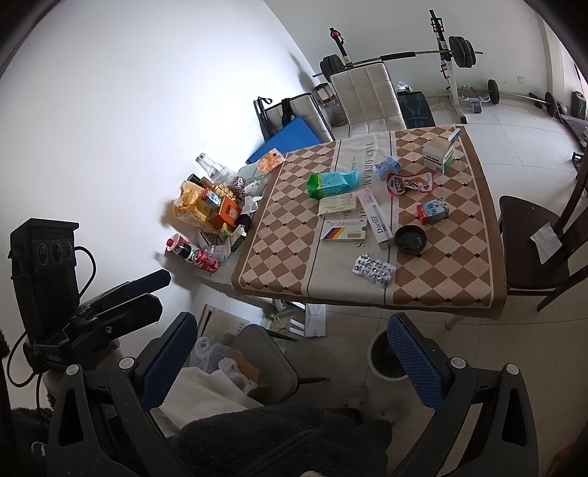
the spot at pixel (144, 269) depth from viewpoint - 81.1 centimetres
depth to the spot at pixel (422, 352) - 7.9 centimetres
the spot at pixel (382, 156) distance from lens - 74.7 centimetres
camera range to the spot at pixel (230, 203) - 94.6 centimetres
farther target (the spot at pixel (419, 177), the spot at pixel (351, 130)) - The spot at pixel (351, 130)
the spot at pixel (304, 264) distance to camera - 69.1 centimetres
